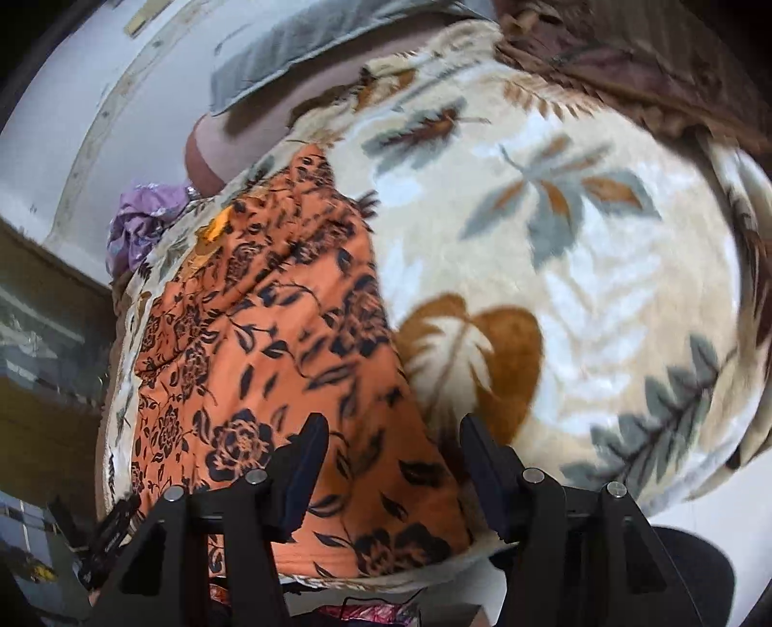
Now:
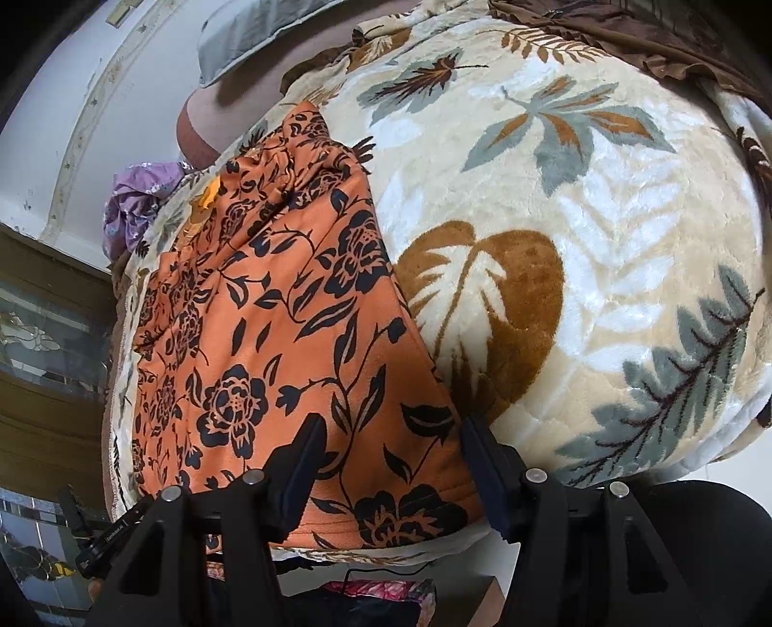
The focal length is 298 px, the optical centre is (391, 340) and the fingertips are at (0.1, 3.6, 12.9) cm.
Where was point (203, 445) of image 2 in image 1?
[211, 479]
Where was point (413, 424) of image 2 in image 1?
[408, 475]
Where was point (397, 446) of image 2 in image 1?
[393, 492]
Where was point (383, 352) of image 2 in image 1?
[382, 414]
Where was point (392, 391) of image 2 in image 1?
[389, 448]
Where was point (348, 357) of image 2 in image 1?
[350, 415]
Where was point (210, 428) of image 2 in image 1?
[218, 464]
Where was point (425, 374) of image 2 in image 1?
[418, 435]
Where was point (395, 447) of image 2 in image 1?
[391, 493]
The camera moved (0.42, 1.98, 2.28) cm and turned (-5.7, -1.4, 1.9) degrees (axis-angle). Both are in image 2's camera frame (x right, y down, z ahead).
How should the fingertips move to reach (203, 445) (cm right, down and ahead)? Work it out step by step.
In image 1: (211, 479)
Lens distortion: too large to triangulate
Estimated depth: about 18.8 cm
Right of the camera: about -14.7 cm
Down from the camera: about 8.2 cm
Offset = (right, down, depth) - fingertips = (-14.7, 8.2, 18.8) - (0.1, 3.6, 12.9) = (-14.8, 4.6, 5.9) cm
Is that point where the fingertips would close? no
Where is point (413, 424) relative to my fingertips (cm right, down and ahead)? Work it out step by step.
In image 1: (408, 475)
Lens distortion: too large to triangulate
Estimated depth: about 13.6 cm
Right of the camera: about 1.0 cm
Down from the camera: about 4.0 cm
Offset = (right, down, depth) - fingertips = (1.0, 4.0, 13.6) - (0.1, 3.6, 12.9) = (0.9, 0.4, 0.7) cm
Is that point where the fingertips would close? maybe
